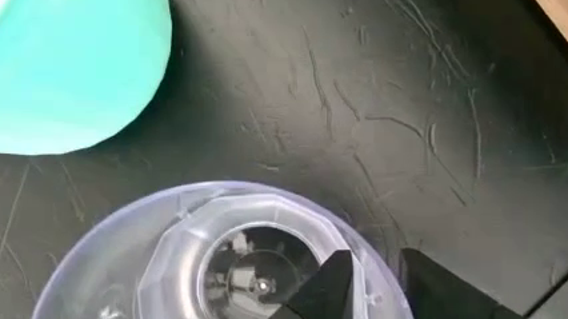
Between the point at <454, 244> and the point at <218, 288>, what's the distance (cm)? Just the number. 8.9
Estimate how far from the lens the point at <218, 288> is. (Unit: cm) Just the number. 14.5
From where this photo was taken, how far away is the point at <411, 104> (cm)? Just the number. 16.1
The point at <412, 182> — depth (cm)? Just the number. 16.0
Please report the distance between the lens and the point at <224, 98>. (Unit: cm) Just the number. 16.4
